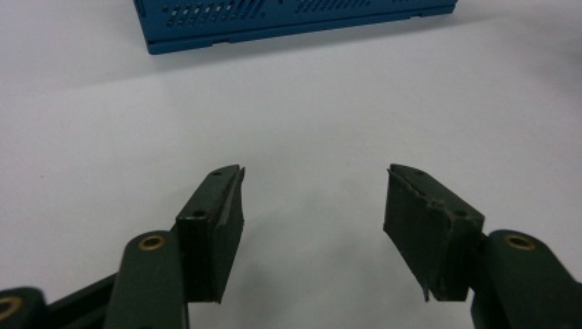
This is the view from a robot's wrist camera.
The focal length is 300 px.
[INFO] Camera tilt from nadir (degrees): 38
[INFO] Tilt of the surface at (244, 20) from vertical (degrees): 5
